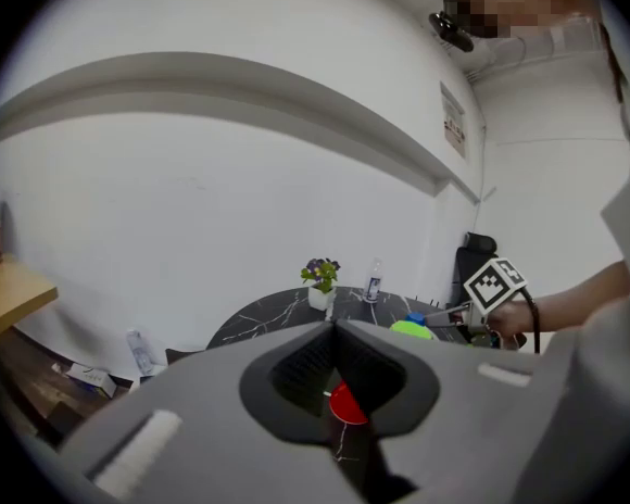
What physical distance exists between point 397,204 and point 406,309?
582mm

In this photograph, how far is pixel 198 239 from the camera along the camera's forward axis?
52.4 cm

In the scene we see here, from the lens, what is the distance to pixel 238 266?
599 mm

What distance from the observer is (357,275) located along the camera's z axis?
0.829 m

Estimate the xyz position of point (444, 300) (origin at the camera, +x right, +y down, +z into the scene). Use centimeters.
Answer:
(108.4, 42.5, 111.7)

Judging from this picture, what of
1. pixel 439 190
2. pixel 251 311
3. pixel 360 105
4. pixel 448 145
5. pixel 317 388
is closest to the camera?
pixel 317 388

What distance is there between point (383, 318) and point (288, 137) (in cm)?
74.8

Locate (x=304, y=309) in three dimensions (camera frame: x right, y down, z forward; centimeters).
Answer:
(-3.2, 17.4, 48.5)

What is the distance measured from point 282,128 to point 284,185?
234 mm

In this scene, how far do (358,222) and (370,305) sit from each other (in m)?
0.399

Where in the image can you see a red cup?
(348, 403)

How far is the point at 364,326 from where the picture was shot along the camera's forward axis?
0.098 meters

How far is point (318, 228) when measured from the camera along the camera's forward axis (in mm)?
691

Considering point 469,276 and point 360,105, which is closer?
point 360,105

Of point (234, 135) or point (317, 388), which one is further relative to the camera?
point (234, 135)

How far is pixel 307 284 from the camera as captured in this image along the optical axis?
71.5 centimetres

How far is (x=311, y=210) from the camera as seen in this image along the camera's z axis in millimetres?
662

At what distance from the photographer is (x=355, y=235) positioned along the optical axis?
77.1 centimetres
